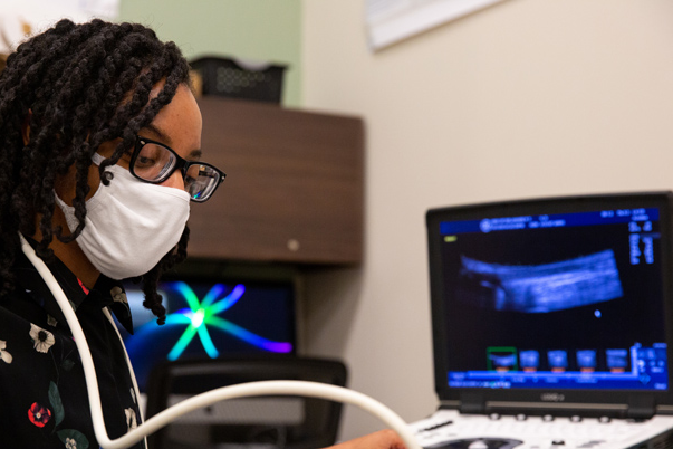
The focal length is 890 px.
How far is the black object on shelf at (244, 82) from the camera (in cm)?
256.6
